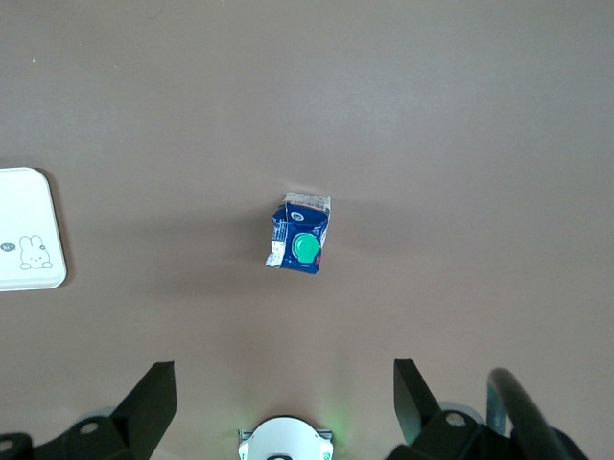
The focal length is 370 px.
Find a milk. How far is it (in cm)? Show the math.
Position in the image: (302, 247)
Edge pixels: (274, 227), (325, 236)
Apparent span = sqrt((325 - 274)**2 + (236 - 227)**2) = 52 px
Real span ~ 6.6 cm
Depth = focal length * real span / apparent span = 370 * 6.6 / 52 = 47.0 cm
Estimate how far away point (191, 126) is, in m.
0.615
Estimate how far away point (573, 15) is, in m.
0.564
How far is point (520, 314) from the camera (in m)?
0.670
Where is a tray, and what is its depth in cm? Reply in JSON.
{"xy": [24, 220], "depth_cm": 65.4}
